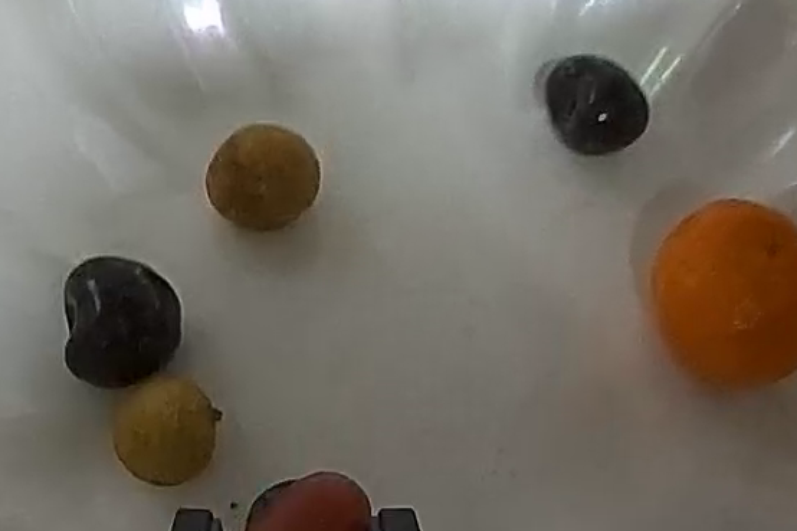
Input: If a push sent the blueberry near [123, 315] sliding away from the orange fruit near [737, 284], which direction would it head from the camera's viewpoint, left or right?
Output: left
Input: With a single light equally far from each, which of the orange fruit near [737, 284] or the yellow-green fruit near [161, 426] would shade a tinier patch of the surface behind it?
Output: the yellow-green fruit
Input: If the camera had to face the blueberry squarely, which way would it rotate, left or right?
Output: left
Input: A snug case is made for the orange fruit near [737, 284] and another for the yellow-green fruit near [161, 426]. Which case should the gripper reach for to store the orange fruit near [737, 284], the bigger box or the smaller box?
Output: the bigger box
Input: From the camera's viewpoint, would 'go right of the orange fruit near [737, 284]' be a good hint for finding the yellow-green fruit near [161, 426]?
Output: no
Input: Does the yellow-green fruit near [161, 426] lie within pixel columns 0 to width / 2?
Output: yes
